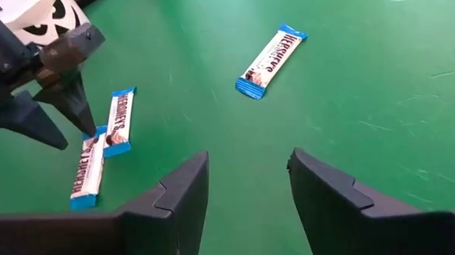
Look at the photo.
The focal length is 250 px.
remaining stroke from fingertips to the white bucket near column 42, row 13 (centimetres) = 30.6
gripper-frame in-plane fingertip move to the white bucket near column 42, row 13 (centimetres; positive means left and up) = +29.3, +7.2
